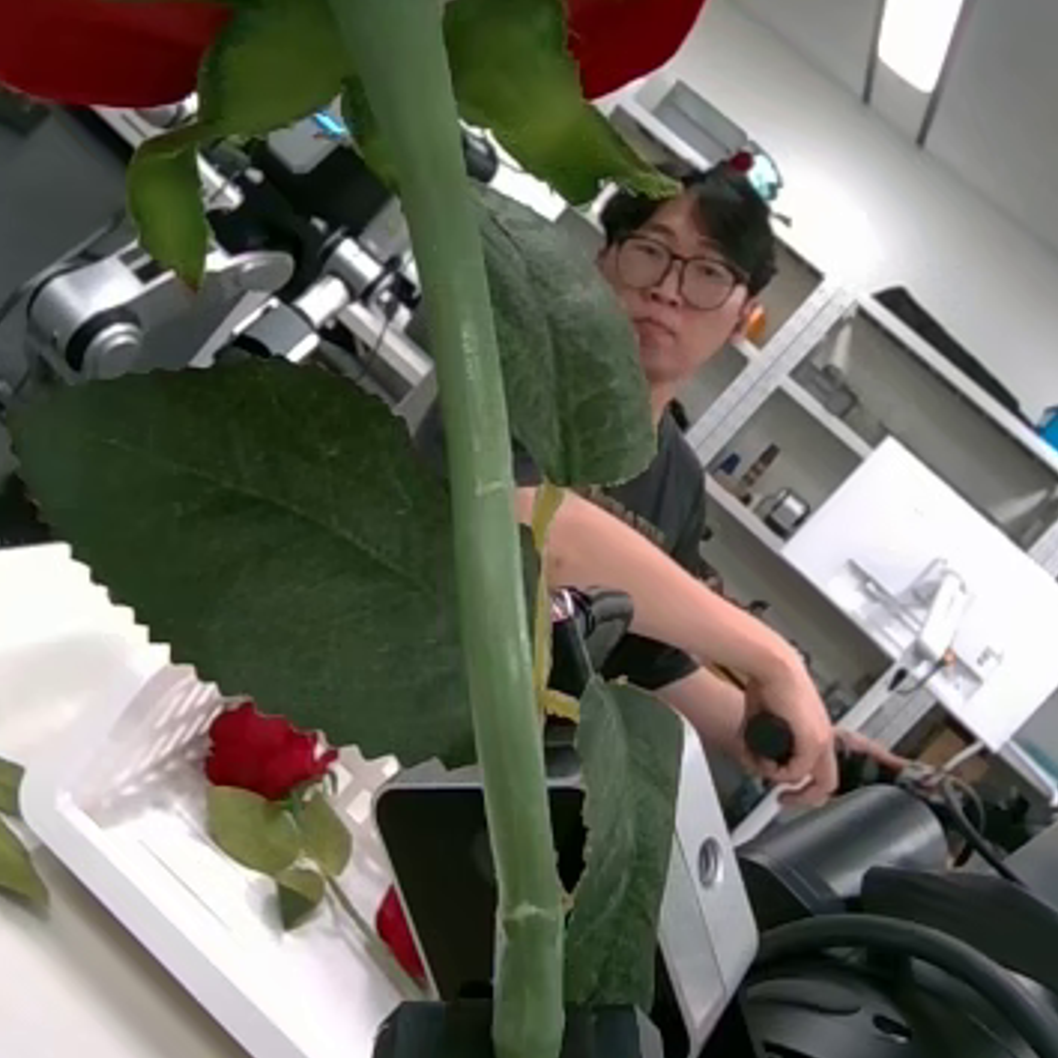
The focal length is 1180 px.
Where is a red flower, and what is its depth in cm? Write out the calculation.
Location: (240, 745)
Opposite edges: (211, 733), (308, 779)
Apparent size = √((308 − 211)² + (779 − 733)²) = 107 px
True size ≈ 6.7 cm
Depth = focal length × true size / apparent size = 1180 × 6.7 / 107 = 73.9 cm
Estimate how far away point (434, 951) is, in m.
0.162
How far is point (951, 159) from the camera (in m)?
5.553
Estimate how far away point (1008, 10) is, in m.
4.006
